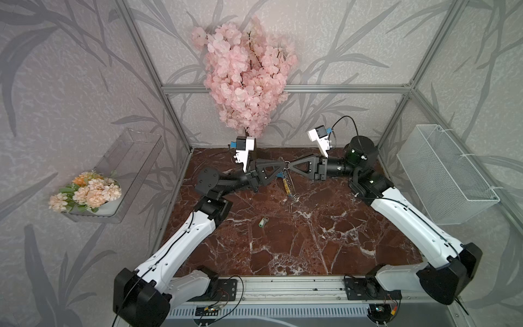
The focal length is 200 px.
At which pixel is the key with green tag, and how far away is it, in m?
(264, 220), 0.928 m
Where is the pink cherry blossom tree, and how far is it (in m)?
(246, 83), 0.763 m
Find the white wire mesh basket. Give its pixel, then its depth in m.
(440, 189), 0.791 m
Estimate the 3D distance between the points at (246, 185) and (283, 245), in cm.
44.4
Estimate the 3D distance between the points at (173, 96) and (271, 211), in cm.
75.4
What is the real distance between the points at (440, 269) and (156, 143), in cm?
89.6
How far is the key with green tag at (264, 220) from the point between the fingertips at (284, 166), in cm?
45.8
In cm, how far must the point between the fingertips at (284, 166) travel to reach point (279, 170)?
1.8
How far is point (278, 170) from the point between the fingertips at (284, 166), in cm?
2.0
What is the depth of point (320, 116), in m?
1.117
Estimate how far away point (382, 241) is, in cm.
87.4
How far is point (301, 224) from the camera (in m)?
0.918
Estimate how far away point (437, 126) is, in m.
0.789
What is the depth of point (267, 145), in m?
1.266
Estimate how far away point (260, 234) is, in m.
0.893
